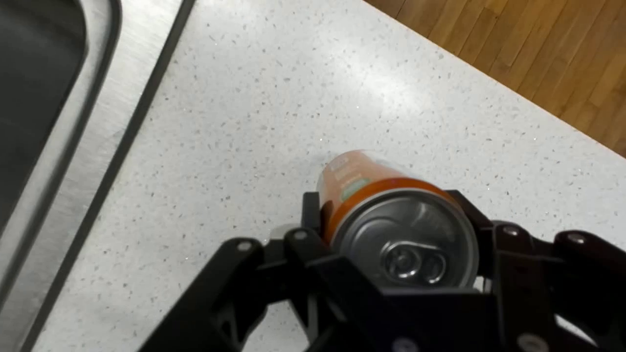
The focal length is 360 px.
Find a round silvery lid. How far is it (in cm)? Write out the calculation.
Pixel: (405, 237)
Opposite edges: (334, 238), (475, 238)
Size in pixels = 475 − 334 = 141 px
Actual size ≈ 5.3 cm
Depth = focal length × actual size ÷ size in pixels = 360 × 5.3 ÷ 141 = 13.5 cm
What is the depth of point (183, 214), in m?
0.263
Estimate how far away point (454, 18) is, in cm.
111.3
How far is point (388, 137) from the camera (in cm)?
27.4
